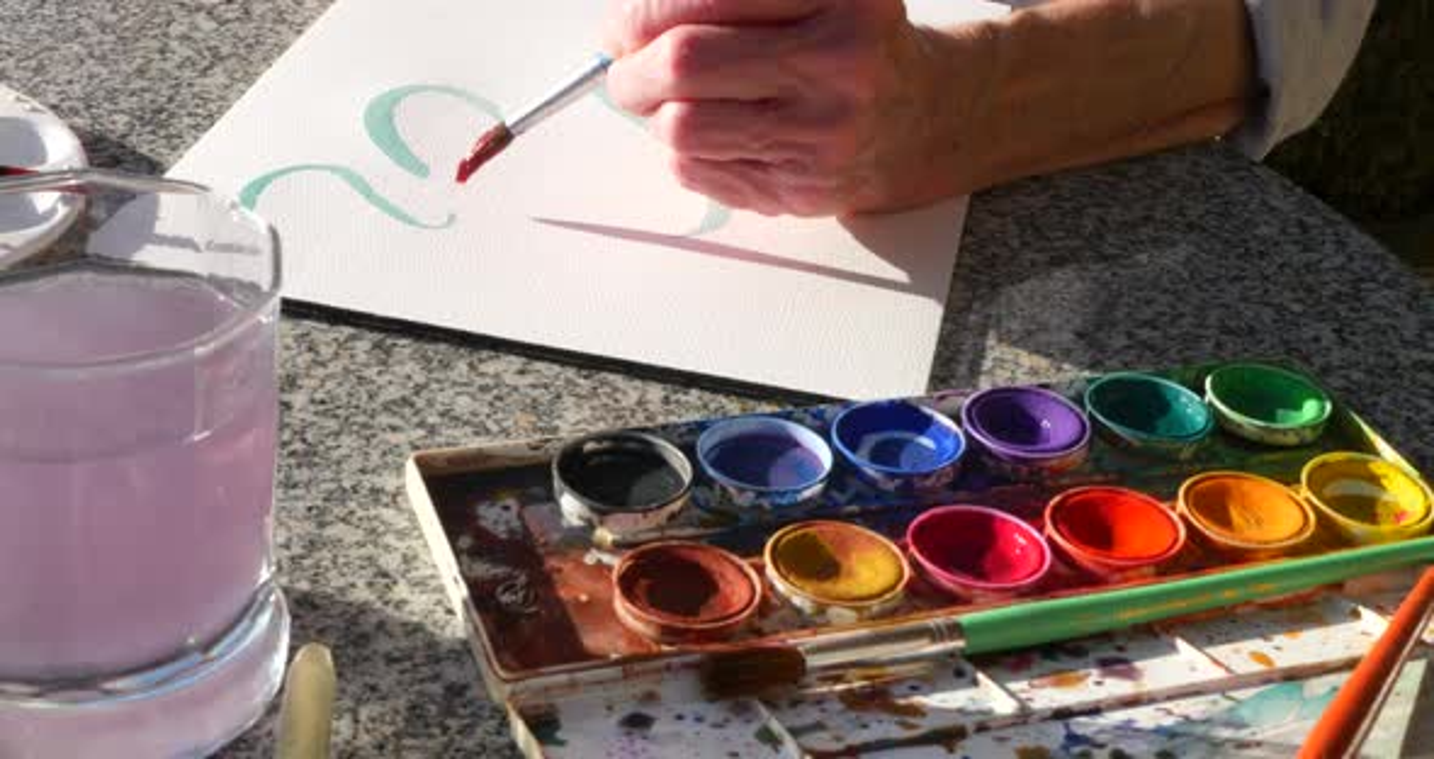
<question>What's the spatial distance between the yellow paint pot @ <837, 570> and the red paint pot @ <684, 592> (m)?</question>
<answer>0.034 m</answer>
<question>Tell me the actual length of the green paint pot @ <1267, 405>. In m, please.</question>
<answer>0.030 m</answer>
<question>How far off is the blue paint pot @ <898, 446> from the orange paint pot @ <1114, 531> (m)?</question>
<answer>0.054 m</answer>
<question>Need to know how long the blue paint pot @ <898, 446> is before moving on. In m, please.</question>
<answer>0.029 m</answer>
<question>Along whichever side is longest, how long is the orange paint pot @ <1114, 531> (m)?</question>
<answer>0.031 m</answer>
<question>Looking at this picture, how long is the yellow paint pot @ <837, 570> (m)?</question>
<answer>0.030 m</answer>
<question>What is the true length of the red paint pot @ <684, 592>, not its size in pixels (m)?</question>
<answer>0.030 m</answer>
